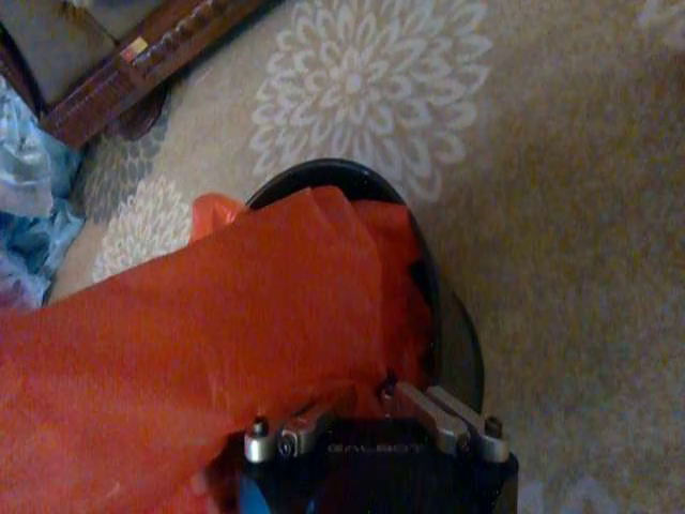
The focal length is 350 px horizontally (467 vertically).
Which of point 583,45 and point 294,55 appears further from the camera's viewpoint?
point 294,55

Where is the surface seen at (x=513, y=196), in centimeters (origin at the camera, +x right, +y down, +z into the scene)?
(22.2, -6.8, 46.2)

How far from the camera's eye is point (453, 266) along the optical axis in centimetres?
47.7

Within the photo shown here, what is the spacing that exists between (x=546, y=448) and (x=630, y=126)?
307mm

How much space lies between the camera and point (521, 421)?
1.318 feet

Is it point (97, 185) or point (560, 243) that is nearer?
point (560, 243)

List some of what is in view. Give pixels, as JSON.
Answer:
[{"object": "bin", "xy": [450, 322]}]

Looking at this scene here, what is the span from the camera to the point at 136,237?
2.569 feet

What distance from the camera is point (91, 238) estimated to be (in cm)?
85.5

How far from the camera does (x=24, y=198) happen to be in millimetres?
792

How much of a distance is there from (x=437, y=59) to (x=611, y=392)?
0.416 meters

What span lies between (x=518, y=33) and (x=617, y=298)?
30.8cm

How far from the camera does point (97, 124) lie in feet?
2.526

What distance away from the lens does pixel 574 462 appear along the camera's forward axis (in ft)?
1.227

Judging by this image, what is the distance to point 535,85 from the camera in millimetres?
478

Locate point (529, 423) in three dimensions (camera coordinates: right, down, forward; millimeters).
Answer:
(210, 137, 398)

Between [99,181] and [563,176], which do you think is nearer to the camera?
[563,176]

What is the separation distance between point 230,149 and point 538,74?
55.9 cm
